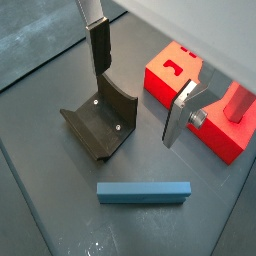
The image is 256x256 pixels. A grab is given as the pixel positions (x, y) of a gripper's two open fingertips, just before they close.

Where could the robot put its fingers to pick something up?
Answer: [[139, 216], [143, 178]]

